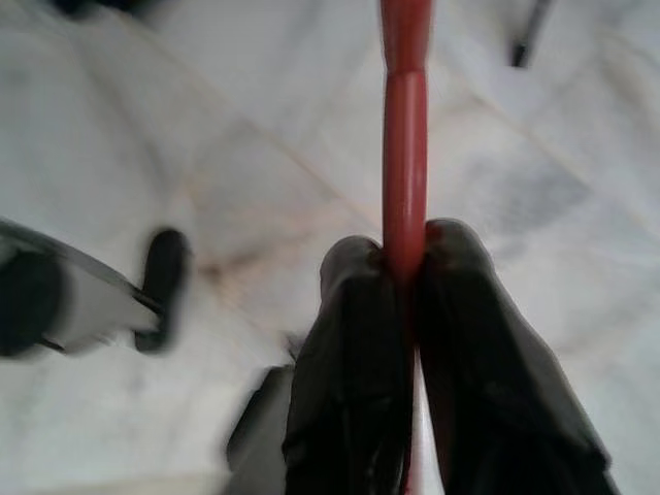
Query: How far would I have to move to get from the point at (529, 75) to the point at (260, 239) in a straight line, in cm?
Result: 46.8
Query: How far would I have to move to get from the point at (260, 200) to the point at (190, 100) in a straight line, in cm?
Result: 18.6
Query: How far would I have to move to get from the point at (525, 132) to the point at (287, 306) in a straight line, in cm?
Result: 44.1
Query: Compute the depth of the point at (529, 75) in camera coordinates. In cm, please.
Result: 60.5
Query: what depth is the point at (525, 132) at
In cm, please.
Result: 60.9
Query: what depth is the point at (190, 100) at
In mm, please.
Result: 619
